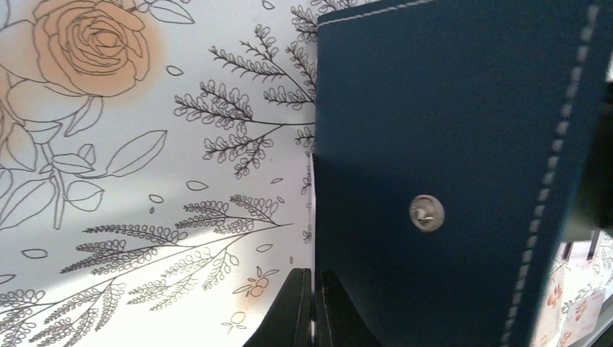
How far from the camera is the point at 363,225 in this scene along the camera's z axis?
102 mm

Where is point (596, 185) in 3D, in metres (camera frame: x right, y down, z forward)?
(0.086, 0.004, 0.093)

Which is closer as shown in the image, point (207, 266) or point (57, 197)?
point (57, 197)

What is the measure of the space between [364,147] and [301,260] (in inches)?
2.47

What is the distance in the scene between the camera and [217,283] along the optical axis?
11.8 centimetres

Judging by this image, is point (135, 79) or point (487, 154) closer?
point (487, 154)

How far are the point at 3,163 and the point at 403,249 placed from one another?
4.27 inches

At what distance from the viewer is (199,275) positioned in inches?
4.46

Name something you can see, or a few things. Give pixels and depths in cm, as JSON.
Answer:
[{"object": "round metal snap stud", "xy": [426, 214], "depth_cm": 7.9}]

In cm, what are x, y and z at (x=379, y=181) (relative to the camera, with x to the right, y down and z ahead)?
(2.1, 0.2, 9.2)

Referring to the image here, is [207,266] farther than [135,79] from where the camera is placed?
Yes

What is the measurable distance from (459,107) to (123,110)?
8.9 cm

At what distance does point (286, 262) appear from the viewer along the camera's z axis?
0.13 m

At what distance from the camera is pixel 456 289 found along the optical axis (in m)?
0.07

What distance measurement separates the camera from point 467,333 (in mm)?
73

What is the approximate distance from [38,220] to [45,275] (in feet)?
0.06

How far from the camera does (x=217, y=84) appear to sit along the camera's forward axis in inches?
3.98

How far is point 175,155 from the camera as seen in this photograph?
0.10 metres
